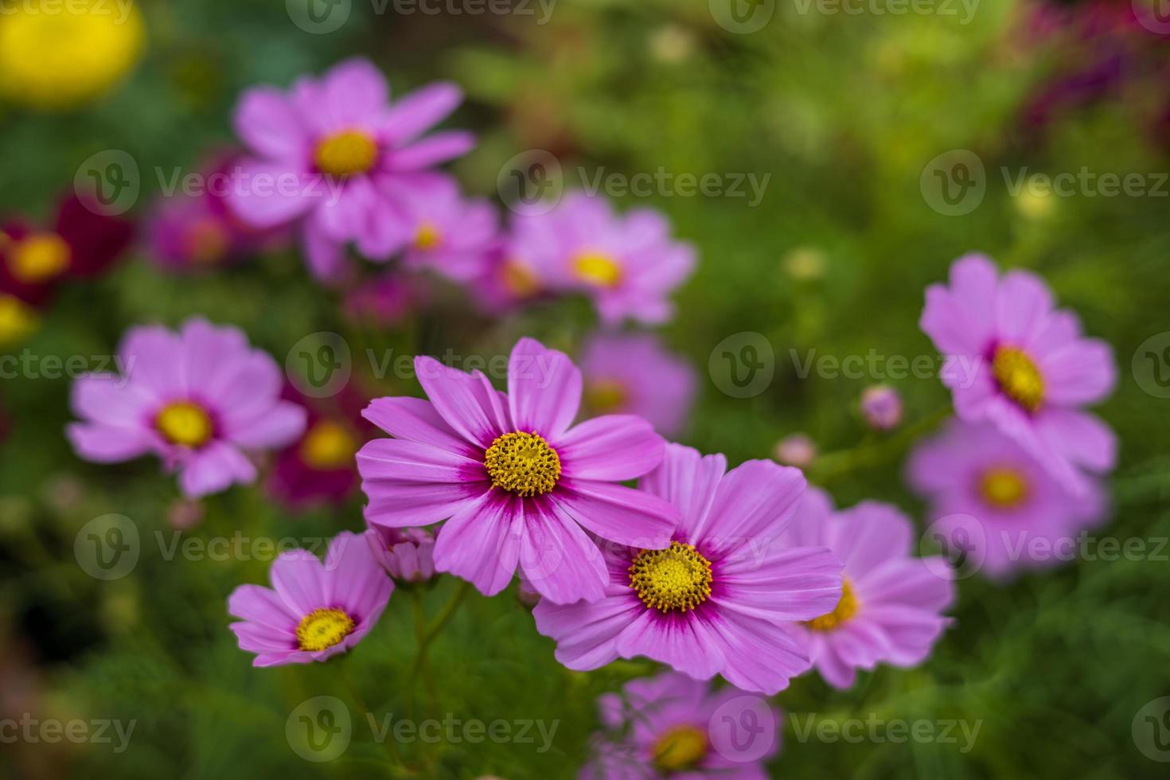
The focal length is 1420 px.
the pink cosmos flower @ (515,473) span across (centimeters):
7.1
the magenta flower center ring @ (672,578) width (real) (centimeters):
1.8
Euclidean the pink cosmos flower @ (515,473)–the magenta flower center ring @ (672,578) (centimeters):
4.1
